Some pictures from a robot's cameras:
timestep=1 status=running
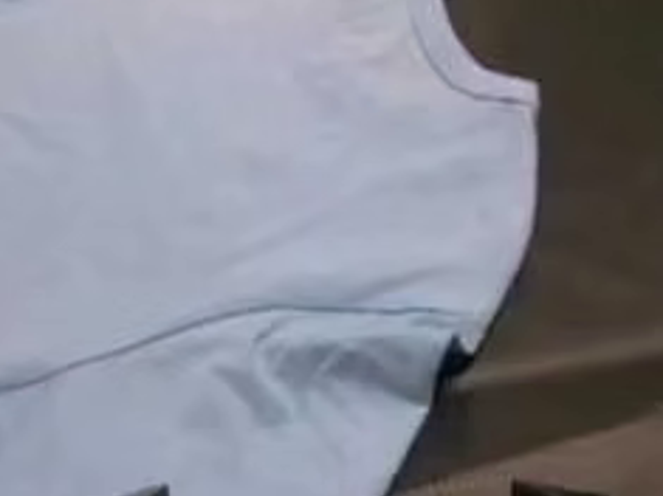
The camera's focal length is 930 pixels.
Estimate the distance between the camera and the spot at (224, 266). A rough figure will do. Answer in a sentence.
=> The spot at (224, 266) appears at a camera distance of 0.33 meters.
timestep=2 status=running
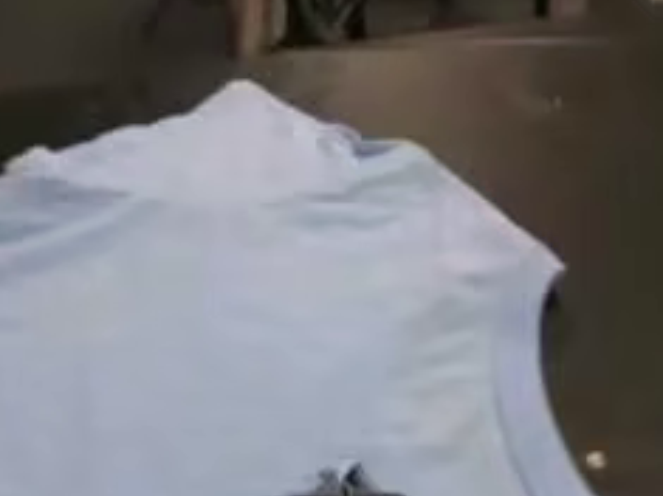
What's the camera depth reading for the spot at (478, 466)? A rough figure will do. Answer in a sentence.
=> The distance from the camera to the spot at (478, 466) is 0.30 meters.
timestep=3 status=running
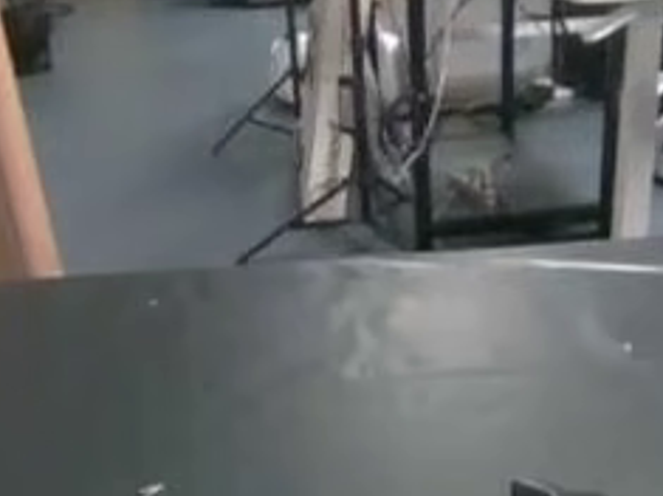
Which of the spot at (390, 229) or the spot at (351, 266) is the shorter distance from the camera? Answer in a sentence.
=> Weighing the spot at (390, 229) against the spot at (351, 266) for camera distance, the nearer is the spot at (351, 266).
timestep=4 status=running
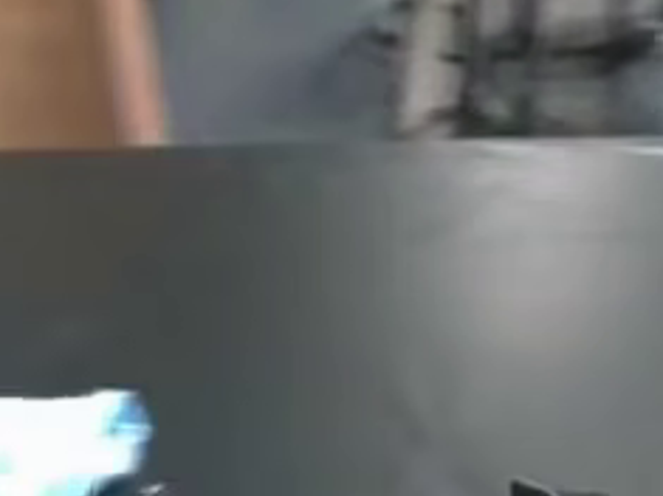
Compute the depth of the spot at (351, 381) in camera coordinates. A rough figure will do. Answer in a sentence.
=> The picture puts the spot at (351, 381) at a depth of 0.43 meters.
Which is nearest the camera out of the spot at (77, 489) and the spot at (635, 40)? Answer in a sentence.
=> In the comparison between the spot at (77, 489) and the spot at (635, 40), the closer to the camera is the spot at (77, 489).
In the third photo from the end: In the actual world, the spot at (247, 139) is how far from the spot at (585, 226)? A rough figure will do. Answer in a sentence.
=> The spot at (247, 139) and the spot at (585, 226) are 0.20 meters apart.
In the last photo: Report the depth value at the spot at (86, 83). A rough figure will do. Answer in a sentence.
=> The distance between the lens and the spot at (86, 83) is 2.09 meters.
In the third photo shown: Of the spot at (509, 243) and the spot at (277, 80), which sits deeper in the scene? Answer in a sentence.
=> Between the spot at (509, 243) and the spot at (277, 80), the more distant from the lens is the spot at (277, 80).
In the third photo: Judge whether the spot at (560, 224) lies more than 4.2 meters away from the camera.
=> No
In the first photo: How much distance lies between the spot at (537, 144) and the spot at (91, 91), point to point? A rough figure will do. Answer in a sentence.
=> Taking depth into account, the spot at (537, 144) and the spot at (91, 91) are 0.20 meters apart.
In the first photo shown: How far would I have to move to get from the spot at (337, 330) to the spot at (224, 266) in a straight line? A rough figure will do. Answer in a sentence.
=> The spot at (337, 330) and the spot at (224, 266) are 0.06 meters apart.
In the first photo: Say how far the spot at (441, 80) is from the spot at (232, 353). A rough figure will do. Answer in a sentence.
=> The Euclidean distance from the spot at (441, 80) to the spot at (232, 353) measures 0.17 meters.
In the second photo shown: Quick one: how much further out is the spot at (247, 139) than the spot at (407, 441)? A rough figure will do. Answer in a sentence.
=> The difference in camera distance, the spot at (247, 139) minus the spot at (407, 441), is 0.21 meters.
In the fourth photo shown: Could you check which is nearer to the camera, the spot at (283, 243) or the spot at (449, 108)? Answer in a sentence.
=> Between the spot at (283, 243) and the spot at (449, 108), the one that comes first in depth is the spot at (283, 243).
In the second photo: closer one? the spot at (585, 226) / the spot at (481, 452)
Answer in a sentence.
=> Of the two, the spot at (585, 226) and the spot at (481, 452), the one nearest the camera is the spot at (481, 452).
